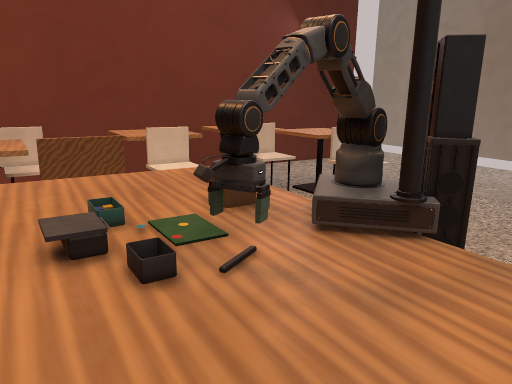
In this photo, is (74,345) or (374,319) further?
(374,319)

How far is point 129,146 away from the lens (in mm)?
5321

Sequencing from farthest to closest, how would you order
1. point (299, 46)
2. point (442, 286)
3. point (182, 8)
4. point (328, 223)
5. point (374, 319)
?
point (182, 8), point (328, 223), point (299, 46), point (442, 286), point (374, 319)

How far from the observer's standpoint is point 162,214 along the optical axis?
3.811 ft

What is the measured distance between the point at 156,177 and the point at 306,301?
1152mm

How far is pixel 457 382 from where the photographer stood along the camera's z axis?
490 millimetres

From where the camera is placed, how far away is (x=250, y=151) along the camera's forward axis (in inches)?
29.93

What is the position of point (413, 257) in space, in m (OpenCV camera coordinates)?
(0.347, 0.144, 0.875)

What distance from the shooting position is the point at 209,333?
0.583 m

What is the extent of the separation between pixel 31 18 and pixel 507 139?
25.420 feet

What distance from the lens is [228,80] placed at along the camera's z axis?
232.81 inches

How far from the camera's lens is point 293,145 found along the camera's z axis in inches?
268.91

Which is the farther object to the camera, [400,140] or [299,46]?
[400,140]

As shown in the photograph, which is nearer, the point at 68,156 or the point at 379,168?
the point at 379,168

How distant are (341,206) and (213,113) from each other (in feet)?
16.693

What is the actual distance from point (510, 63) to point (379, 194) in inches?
305.14

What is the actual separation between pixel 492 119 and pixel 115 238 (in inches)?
323.86

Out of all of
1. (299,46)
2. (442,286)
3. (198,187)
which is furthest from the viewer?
(198,187)

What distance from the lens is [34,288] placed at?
0.709 metres

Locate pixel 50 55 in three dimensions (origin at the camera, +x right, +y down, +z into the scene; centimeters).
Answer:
(-238.9, -158.7, 461.5)

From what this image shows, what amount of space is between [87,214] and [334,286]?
594mm

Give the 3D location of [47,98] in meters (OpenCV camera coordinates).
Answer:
(-2.461, -1.104, 4.688)

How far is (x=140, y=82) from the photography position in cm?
522.9
